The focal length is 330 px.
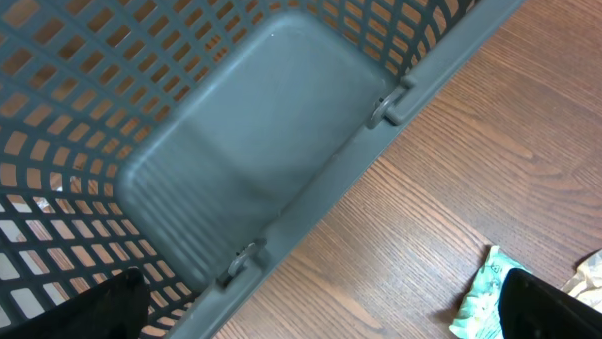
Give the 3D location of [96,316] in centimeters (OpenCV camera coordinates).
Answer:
(-4.4, 3.2, 7.0)

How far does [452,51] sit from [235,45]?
0.36 meters

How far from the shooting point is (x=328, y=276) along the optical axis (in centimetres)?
40.3

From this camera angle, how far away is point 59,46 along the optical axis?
293 mm

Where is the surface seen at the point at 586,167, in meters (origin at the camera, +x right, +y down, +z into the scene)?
(0.349, -0.003, 0.384)

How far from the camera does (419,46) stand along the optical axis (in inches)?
14.00

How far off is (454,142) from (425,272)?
0.555 ft

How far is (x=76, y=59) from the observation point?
0.31 meters

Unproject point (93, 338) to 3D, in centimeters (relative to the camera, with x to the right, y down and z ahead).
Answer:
(-4.5, 3.7, 7.1)

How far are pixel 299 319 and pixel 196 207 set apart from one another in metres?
0.19

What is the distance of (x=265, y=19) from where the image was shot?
1.489 ft

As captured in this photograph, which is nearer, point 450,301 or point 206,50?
point 450,301

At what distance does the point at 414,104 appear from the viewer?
0.452ft

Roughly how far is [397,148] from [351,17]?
17.2cm

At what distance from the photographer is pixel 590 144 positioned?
0.39 meters

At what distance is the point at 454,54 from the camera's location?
141 millimetres

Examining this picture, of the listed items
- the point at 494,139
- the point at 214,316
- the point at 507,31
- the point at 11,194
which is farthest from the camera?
the point at 507,31

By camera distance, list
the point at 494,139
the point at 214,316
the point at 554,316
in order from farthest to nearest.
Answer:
the point at 494,139
the point at 214,316
the point at 554,316

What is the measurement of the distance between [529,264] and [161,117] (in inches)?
19.44

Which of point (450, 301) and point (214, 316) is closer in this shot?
point (214, 316)

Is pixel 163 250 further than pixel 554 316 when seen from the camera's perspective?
Yes

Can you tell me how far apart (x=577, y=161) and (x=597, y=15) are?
20.7 cm

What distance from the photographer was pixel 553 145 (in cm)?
39.6
